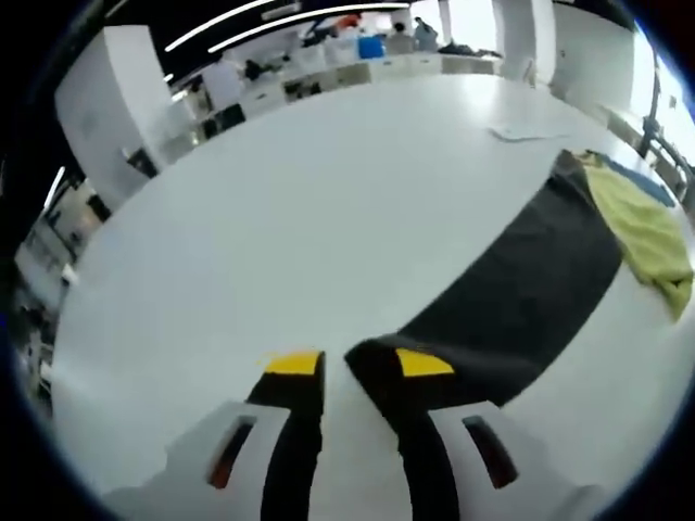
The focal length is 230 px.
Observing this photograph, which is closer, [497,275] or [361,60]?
[497,275]

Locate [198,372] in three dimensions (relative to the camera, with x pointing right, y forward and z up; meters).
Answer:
(-0.137, 0.145, -0.101)

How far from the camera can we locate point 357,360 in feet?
0.451

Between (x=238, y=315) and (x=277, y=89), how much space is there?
6.779 feet

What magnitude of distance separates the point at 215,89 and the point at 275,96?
55.5 cm

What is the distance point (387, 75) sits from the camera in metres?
1.616

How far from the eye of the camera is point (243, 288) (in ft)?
0.631

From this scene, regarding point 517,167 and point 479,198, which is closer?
point 479,198

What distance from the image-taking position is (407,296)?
6.33 inches

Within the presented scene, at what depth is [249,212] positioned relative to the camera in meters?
0.263

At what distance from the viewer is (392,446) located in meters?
0.101

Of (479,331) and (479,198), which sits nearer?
(479,331)

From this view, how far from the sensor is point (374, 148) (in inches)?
11.91

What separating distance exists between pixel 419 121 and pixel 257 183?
0.291m

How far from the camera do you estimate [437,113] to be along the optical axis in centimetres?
36.6

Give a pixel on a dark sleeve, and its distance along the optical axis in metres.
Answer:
(521, 304), 0.136 metres

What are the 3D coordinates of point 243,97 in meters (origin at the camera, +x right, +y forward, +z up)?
(-0.946, 1.426, 1.329)

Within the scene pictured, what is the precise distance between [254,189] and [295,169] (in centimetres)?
6.5
